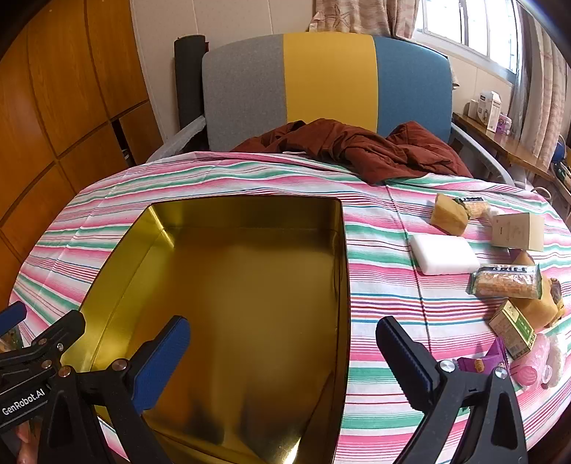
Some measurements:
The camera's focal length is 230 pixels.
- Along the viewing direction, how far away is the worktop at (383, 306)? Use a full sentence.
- In camera coordinates, the worktop at (383, 306) has a depth of 20.3 centimetres.
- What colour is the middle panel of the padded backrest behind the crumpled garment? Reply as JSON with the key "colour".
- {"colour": "yellow"}
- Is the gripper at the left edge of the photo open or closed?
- The gripper on the left is open.
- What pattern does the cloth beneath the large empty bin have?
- Multicoloured stripes
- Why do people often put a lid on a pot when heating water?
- A lid keeps the heat in, so the water boils sooner.
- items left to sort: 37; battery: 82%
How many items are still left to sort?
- 37 items
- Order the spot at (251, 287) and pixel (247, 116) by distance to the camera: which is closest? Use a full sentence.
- Between the spot at (251, 287) and pixel (247, 116), the one closer to the camera is the spot at (251, 287).
